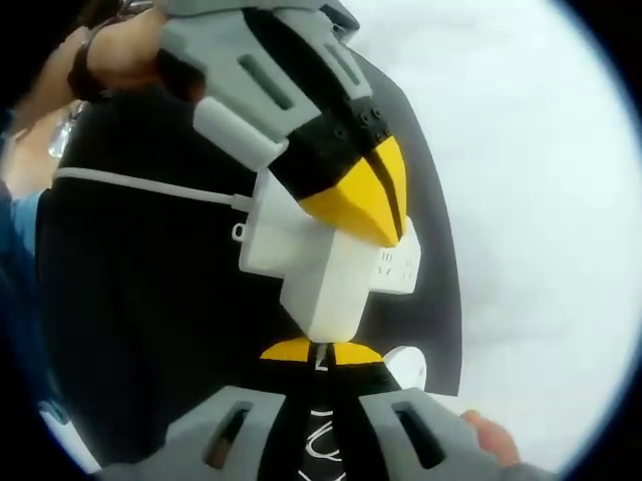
Q1. What's the camera depth reading for the point at 245,109 (cm)? Just the number.
A1. 4.9

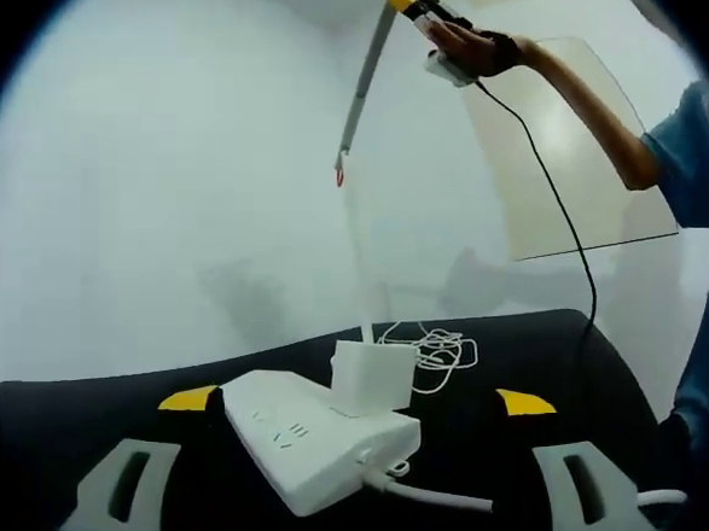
Q2. What's the camera depth reading for the point at 426,310 (cm)? Just the number.
A2. 77.5

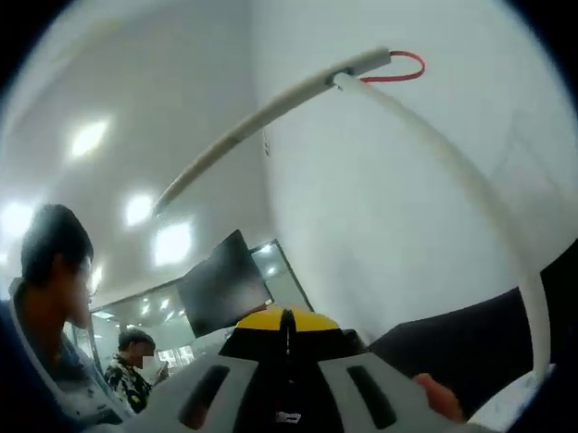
Q3. What's the camera depth reading for the point at 209,80 (cm)? Just the number.
A3. 83.6

